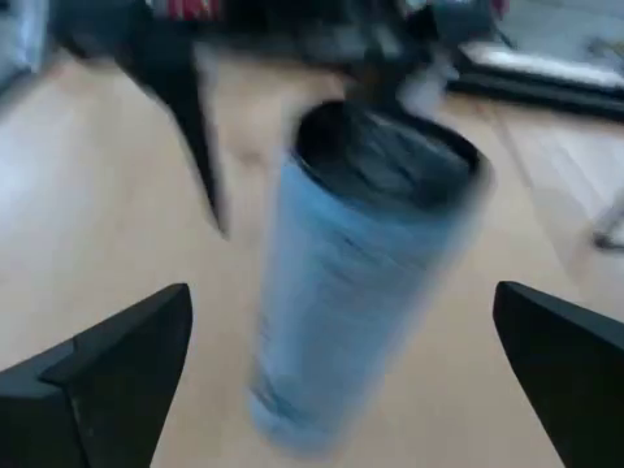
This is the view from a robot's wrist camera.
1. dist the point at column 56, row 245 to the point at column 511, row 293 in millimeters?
262
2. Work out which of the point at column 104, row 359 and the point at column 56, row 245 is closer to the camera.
point at column 104, row 359
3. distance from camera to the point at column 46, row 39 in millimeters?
415
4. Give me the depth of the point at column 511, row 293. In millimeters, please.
102
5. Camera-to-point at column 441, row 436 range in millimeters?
217
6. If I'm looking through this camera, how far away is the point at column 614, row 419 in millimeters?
73
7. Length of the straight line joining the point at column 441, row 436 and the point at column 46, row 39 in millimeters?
492
